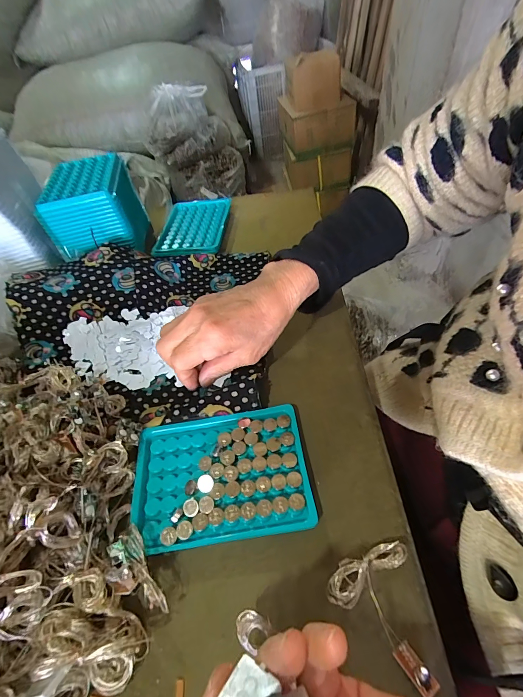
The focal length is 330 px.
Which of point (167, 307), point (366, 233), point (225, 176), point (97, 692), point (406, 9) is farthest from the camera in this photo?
point (225, 176)

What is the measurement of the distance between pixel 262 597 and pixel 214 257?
361 millimetres

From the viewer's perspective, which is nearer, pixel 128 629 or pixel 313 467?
pixel 128 629

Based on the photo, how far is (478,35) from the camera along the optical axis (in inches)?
32.86

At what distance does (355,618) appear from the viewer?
19.9 centimetres

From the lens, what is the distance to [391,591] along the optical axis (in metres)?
0.204

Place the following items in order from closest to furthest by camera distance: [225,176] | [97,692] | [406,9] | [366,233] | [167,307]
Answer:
[97,692]
[366,233]
[167,307]
[406,9]
[225,176]

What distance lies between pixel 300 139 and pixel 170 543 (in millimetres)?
1682

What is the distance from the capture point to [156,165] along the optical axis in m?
1.531

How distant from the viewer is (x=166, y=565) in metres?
0.228

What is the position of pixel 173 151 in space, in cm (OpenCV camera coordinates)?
(-38.3, -86.2, 143.4)

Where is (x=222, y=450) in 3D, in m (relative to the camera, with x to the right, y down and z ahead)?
(-0.031, 0.081, 0.261)

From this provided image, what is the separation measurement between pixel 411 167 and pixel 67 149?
194.2 centimetres

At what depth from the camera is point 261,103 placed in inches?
83.21

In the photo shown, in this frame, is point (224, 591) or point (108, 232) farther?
point (108, 232)

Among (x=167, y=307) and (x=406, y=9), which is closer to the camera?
(x=167, y=307)

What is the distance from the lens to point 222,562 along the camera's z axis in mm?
224

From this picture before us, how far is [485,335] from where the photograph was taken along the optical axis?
9.53 inches

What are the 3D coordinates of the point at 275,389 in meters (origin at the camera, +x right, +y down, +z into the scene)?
(0.013, 0.039, 0.307)

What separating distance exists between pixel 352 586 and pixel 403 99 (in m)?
1.421

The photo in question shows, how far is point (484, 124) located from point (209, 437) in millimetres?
307

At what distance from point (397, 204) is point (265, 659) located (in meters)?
0.348

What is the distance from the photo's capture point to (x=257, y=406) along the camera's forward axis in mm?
282
